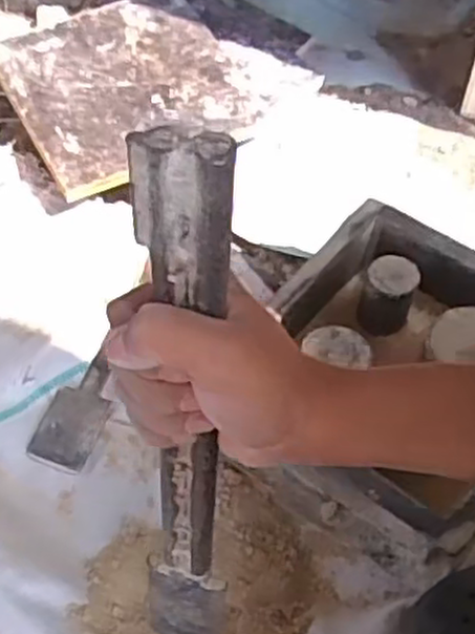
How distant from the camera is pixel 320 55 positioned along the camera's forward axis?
3.219 feet

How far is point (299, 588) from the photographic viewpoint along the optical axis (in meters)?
0.639

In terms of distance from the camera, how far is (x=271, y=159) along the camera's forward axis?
88.8cm

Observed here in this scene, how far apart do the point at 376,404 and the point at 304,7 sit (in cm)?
80.2

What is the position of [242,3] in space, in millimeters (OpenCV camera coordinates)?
(4, -377, 1005)

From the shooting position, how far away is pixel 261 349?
0.303m

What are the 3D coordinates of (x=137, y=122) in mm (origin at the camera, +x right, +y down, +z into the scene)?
(-109, -206, 860)

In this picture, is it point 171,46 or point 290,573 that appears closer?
point 290,573

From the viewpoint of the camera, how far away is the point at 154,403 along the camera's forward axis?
333 millimetres

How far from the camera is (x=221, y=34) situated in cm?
95.0

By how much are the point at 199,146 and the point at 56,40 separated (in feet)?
2.351

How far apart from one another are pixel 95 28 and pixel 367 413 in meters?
0.727

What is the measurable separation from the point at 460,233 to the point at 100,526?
495 millimetres

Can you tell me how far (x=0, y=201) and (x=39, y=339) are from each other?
0.197 metres

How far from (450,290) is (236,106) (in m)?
0.333

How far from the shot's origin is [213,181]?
0.265 metres

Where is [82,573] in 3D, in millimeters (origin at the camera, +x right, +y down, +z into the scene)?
(-134, 221, 639)

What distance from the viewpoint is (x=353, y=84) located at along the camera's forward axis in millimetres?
958

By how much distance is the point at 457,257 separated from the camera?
2.242 ft
